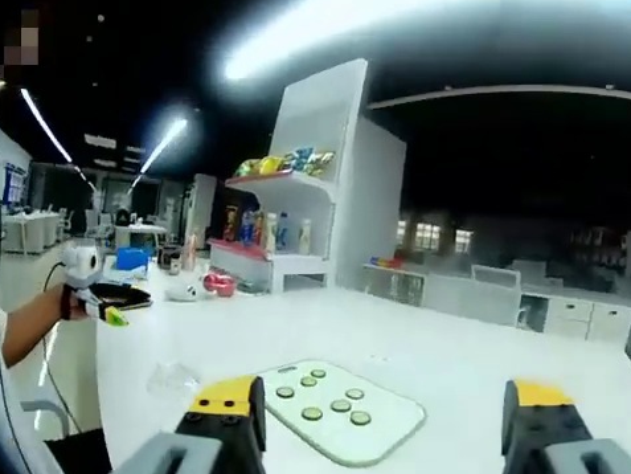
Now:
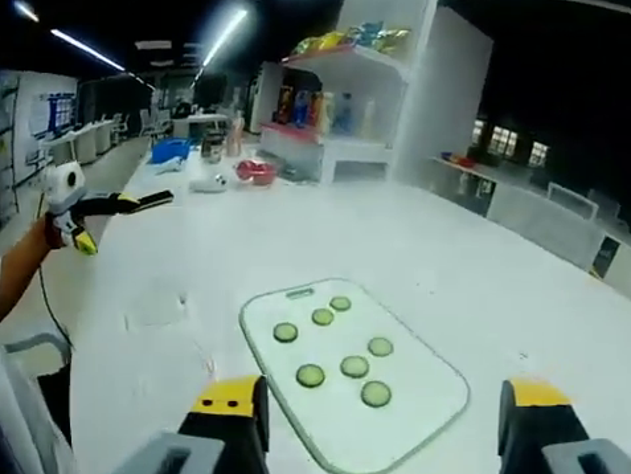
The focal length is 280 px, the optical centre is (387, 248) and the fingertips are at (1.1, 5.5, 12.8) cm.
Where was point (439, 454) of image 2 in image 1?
[414, 446]
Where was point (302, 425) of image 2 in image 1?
[312, 439]
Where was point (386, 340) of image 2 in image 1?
[358, 390]
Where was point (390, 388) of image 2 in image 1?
[369, 414]
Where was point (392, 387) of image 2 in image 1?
[370, 414]
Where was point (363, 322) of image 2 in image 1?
[338, 381]
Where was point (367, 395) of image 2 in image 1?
[354, 419]
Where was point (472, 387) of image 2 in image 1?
[426, 407]
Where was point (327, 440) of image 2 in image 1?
[333, 445]
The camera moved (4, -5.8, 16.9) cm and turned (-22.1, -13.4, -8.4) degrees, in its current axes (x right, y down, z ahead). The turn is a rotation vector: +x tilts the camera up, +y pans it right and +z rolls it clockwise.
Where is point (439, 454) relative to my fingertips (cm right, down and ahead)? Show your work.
Match in image 1: (414, 446)
Lens distortion: large, but it has little effect on this depth
Without the rotation = (414, 446) rotated by (22.1, 13.4, 8.4) degrees = (454, 323)
Shift in y = 323 - 454 = -131 px
Pixels from centre = 323 - 248 = 75 px
Depth = (focal length * move down - pixels from centre * move ahead) / shift = (280 * (-5.8) - 75 * 16.9) / (-131) = (-1624 - 1267.5) / (-131) = -2891.5 / (-131) = 22.1 cm
Right of the camera: about 5.2 cm
Down from the camera: about 20.7 cm
Offset = (right, down, depth) - fingertips = (5.2, 20.7, 22.1) - (1.1, 5.5, 12.8) = (4.1, 15.2, 9.3) cm
Between the fingers? no
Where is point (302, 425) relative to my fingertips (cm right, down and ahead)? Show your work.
Match in image 1: (312, 439)
Lens distortion: too large to triangulate
Estimated depth: about 22.1 cm
Right of the camera: about -8.3 cm
Down from the camera: about 17.1 cm
Offset = (right, down, depth) - fingertips = (-8.3, 17.1, 22.1) - (1.1, 5.5, 12.8) = (-9.4, 11.6, 9.3) cm
Between the fingers? no
